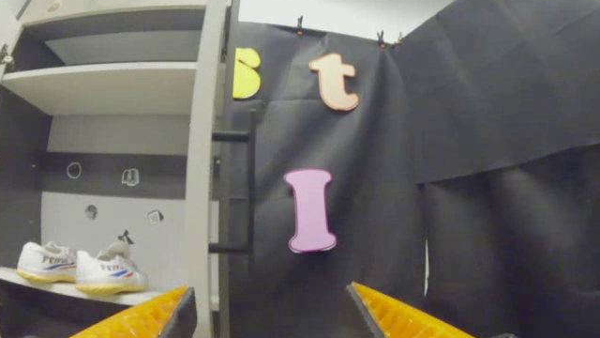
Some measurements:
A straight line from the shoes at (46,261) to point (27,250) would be 4.1 cm long.
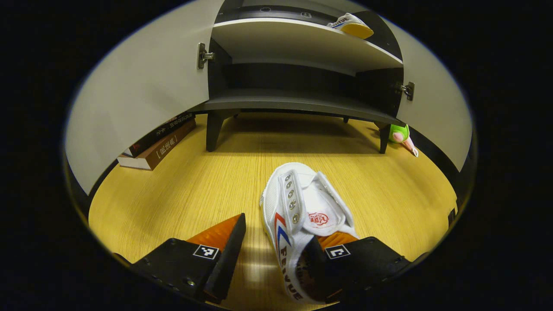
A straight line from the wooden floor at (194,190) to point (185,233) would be 8.6 cm long.
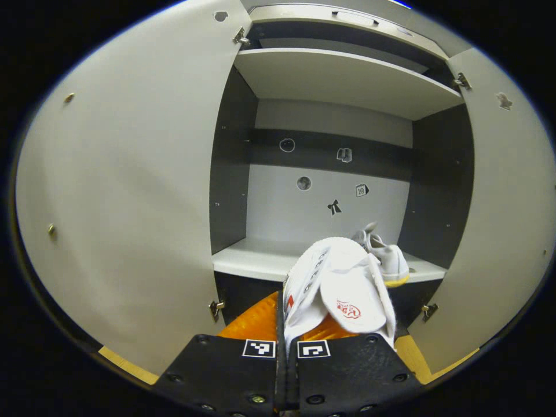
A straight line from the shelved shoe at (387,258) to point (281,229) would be 36.5 cm long.
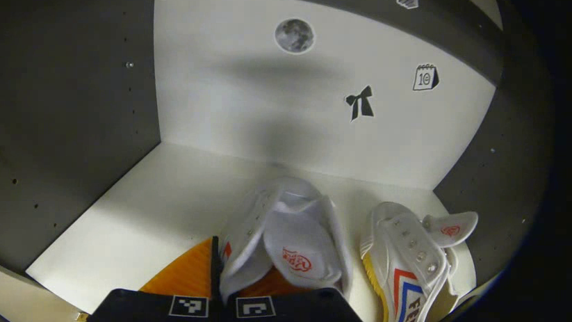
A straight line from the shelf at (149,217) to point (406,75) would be 32.1 cm long.
